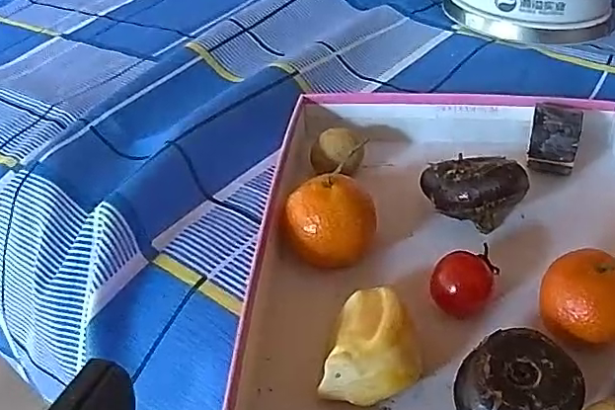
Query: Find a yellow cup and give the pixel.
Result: I can't find the yellow cup in this picture.
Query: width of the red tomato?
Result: Approximately 3 cm.
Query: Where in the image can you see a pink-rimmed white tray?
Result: column 243, row 347
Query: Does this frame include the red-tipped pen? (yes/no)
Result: No.
